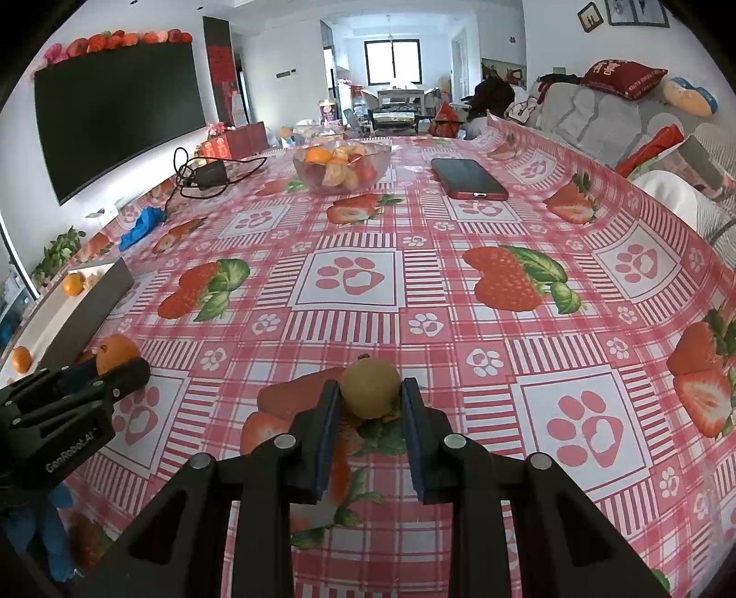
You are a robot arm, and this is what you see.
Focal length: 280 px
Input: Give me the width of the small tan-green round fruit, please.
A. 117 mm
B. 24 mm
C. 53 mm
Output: B.
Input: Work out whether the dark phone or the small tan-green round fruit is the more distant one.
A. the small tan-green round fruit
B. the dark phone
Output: B.
